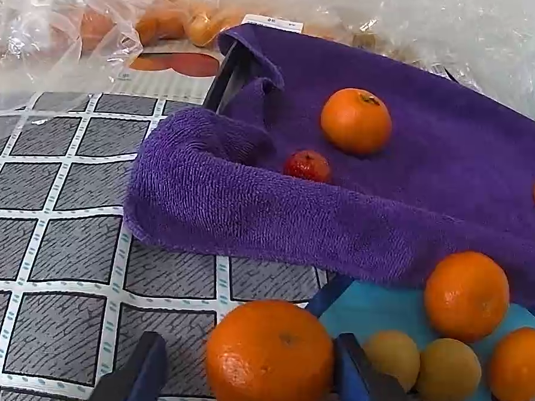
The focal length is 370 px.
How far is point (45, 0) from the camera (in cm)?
21.2
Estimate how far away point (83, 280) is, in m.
0.130
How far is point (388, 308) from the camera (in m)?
0.149
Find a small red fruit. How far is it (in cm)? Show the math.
Location: (306, 164)
Opposite edges: (286, 160), (330, 169)
Span in pixels = √((330 − 286)² + (169 − 160)²) = 45 px
Actual span ≈ 2.2 cm
Depth = focal length × actual span / span in pixels = 370 × 2.2 / 45 = 18.1 cm
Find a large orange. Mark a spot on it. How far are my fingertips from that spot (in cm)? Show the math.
Where the fingertips would meet: at (248, 343), depth ≈ 13.1 cm
Large orange: at (269, 356), depth ≈ 9.8 cm
Ahead = object depth − fingertip depth = 9.8 − 13.1 = -3.3 cm
Right of the fingertips ≈ 0.6 cm
Down from the fingertips ≈ -0.5 cm
Distance = √(ahead² + right² + down²) = √((-3.3)² + 0.6² + (-0.5)²) = 3.4 cm
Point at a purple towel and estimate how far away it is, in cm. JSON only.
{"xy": [452, 181], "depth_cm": 21.8}
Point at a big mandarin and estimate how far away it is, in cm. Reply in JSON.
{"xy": [355, 118], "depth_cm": 19.1}
